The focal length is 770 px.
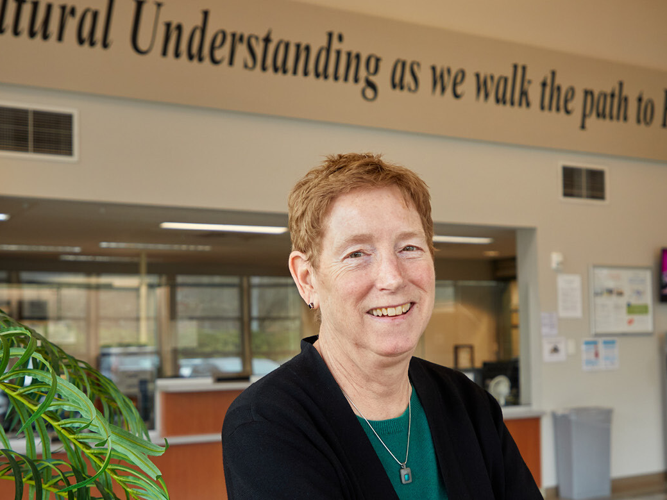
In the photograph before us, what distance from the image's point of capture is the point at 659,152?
287 inches

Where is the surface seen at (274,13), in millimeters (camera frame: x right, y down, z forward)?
(-408, -1650, 5391)

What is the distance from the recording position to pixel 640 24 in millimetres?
7273

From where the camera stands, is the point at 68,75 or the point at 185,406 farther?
the point at 185,406

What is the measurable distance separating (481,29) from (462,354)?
5410 mm

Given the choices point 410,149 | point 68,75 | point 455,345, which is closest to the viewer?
point 68,75

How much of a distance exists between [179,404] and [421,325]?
5147 millimetres

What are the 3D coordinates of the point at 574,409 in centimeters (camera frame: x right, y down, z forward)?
(200, 133, 635)

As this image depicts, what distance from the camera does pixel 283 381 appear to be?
1279 mm

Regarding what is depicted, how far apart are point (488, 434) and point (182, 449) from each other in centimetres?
421

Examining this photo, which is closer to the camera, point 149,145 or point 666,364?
point 149,145

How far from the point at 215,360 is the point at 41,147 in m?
4.05

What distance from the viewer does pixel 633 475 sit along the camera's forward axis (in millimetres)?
6837

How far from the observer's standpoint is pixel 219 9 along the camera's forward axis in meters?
5.19

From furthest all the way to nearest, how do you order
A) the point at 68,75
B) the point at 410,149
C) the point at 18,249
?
the point at 18,249, the point at 410,149, the point at 68,75

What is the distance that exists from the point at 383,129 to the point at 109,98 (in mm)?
2051

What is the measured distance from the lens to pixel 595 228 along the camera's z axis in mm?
6877

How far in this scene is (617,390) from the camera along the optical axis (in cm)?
686

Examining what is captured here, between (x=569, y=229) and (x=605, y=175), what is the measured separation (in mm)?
706

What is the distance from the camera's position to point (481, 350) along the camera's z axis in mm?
10624

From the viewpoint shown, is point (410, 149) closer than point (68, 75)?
No

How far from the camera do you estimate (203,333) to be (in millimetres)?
8217

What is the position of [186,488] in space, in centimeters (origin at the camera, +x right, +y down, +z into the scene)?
(-100, 162, 528)
